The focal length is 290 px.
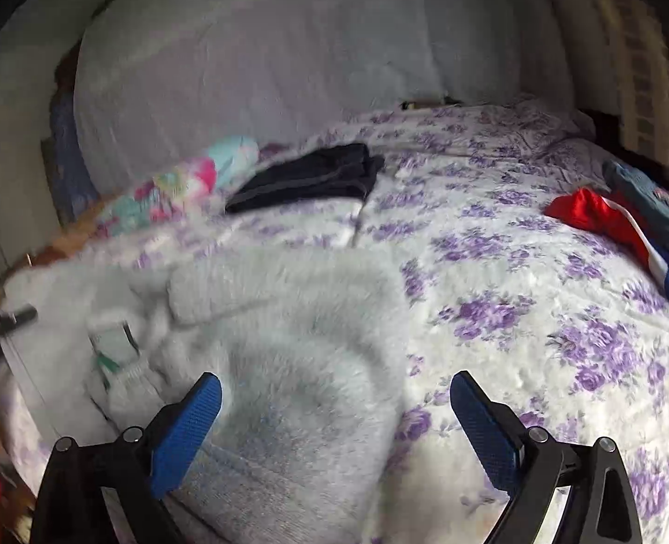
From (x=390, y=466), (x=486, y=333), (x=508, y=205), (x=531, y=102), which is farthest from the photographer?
(x=531, y=102)

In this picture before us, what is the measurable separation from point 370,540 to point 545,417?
97mm

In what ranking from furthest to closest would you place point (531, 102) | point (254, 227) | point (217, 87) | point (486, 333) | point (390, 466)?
1. point (217, 87)
2. point (531, 102)
3. point (254, 227)
4. point (486, 333)
5. point (390, 466)

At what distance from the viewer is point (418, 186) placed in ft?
1.369

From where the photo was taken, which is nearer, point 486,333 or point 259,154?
point 486,333

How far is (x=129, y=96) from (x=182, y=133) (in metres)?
0.329

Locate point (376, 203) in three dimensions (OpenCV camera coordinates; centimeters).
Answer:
(5.7, -9.5, 38.5)

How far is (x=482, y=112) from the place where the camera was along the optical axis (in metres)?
0.586

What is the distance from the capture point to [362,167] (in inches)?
18.46

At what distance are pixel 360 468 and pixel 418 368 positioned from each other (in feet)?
0.226

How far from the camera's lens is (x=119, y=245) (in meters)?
0.528

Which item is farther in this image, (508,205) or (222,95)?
(222,95)

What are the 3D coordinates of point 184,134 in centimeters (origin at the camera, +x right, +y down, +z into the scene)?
(-54.4, -51.4, 85.8)

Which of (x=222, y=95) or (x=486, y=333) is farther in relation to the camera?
(x=222, y=95)

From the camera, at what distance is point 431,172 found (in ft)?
1.552

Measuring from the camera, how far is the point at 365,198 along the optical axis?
1.359ft

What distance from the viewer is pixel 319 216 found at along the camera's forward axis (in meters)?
0.372

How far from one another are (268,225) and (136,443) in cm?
34.8

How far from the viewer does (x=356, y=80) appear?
661 mm

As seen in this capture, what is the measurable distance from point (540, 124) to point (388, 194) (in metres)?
0.486

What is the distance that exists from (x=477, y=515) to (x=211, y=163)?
79.8 centimetres

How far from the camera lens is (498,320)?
0.521 ft

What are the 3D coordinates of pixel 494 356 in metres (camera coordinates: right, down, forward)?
(0.091, 0.046, 0.138)
